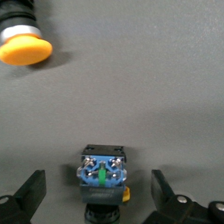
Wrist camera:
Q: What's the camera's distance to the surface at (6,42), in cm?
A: 12.4cm
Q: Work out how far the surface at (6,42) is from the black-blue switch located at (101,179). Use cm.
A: 12.0cm
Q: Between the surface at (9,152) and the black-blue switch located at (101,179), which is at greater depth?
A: the surface at (9,152)
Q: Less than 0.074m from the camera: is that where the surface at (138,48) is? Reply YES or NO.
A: NO
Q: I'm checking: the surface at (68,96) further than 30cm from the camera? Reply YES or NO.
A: NO
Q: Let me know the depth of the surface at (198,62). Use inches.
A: 5.9in
